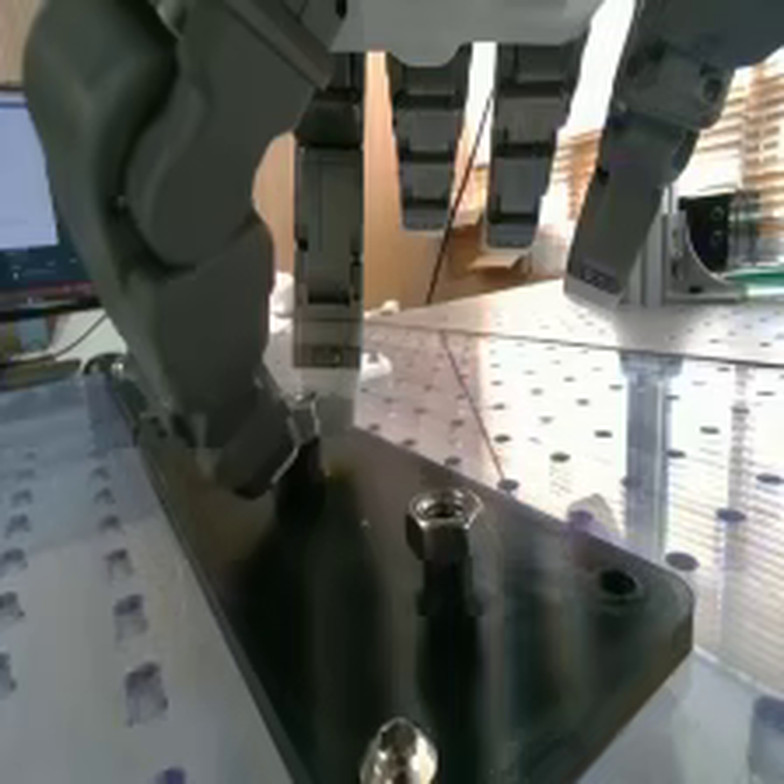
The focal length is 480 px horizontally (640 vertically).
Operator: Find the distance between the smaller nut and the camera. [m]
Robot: Approximately 0.089 metres.
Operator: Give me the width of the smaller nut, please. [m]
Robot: Approximately 0.011 metres.
